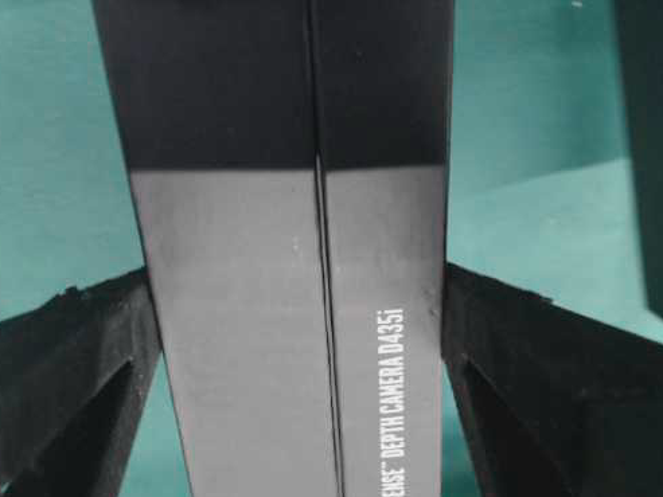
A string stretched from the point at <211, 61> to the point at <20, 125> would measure 5.3 inches.
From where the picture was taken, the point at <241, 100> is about 5.2 inches away.
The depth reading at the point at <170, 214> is 5.6 inches.
